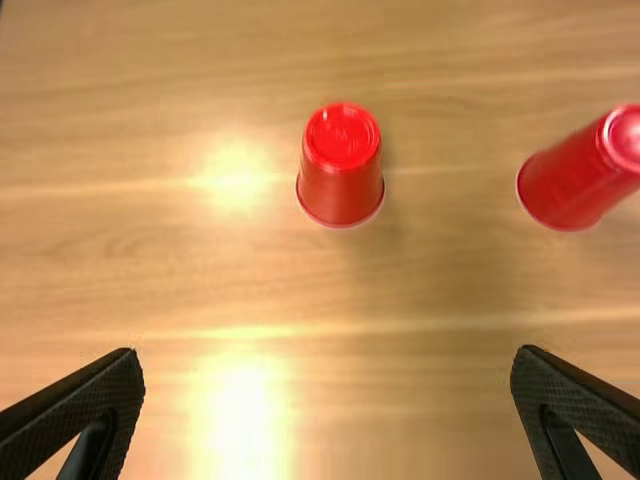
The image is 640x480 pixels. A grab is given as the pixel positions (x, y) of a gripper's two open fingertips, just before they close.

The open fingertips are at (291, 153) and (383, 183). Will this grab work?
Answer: Yes

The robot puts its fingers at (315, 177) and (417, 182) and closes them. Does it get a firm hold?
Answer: No

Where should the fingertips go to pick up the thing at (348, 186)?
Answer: [[290, 161], [391, 166]]

